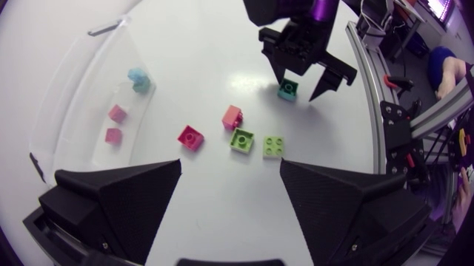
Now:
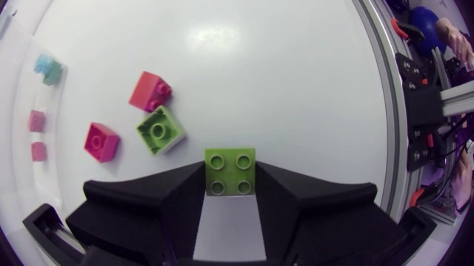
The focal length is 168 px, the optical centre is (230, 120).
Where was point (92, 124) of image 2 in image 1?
[188, 126]
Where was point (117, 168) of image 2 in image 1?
[195, 157]
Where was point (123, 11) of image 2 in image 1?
[207, 59]
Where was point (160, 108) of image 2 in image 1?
[238, 126]
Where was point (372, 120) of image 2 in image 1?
[361, 150]
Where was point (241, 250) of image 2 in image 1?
[267, 223]
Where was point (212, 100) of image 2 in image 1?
[264, 127]
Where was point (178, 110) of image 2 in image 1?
[244, 129]
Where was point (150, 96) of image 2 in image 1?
[235, 119]
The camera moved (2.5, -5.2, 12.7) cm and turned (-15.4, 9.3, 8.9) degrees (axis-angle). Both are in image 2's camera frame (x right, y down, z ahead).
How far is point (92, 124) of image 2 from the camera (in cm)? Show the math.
In image 1: (188, 126)
Lens distortion: too large to triangulate
Depth by eye ≈ 13.0 cm
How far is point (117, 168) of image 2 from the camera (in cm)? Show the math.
In image 1: (195, 157)
Lens distortion: too large to triangulate
Depth by eye ≈ 14.7 cm
